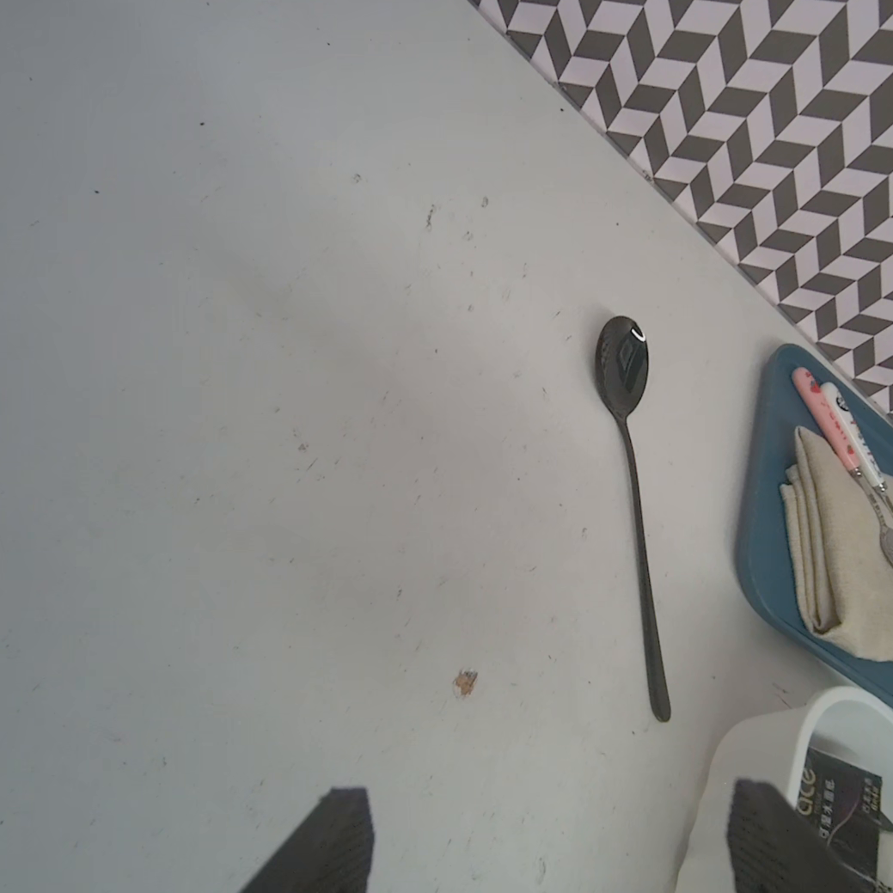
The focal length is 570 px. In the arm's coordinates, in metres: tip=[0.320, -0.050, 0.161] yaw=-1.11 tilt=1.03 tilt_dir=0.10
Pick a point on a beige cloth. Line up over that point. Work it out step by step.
Beige cloth: at (866, 609)
Where the gripper would land: (305, 776)
Error right in the image ≈ 0.319 m
Error up in the image ≈ 0.087 m
Image right, in the arm's axes = (cos(yaw), sin(yaw)) = (cos(-1.11), sin(-1.11)) = (0.445, -0.896)
Image up, in the arm's axes = (-sin(yaw), cos(yaw)) = (0.896, 0.445)
Move = error right × image right + error up × image up = 0.319 × (0.445, -0.896) + 0.087 × (0.896, 0.445) = (0.220, -0.247) m
Target = tip + move = (0.320, -0.050) + (0.220, -0.247) = (0.540, -0.297) m
Length of the move = √(0.220² + (-0.247)²) = 0.331 m
Lined up before moving (within 0.02 m)? 0.331 ≥ 0.02, so no
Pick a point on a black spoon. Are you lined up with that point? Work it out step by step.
Black spoon: at (620, 355)
Where the gripper would land: (305, 776)
Error right in the image ≈ 0.147 m
Error up in the image ≈ 0.212 m
Image right, in the arm's axes = (cos(yaw), sin(yaw)) = (cos(-1.11), sin(-1.11)) = (0.445, -0.896)
Image up, in the arm's axes = (-sin(yaw), cos(yaw)) = (0.896, 0.445)
Move = error right × image right + error up × image up = 0.147 × (0.445, -0.896) + 0.212 × (0.896, 0.445) = (0.255, -0.037) m
Target = tip + move = (0.320, -0.050) + (0.255, -0.037) = (0.575, -0.087) m
Length of the move = √(0.255² + (-0.037)²) = 0.258 m
Lined up (within 0.02 m)? 0.258 ≥ 0.02, so no
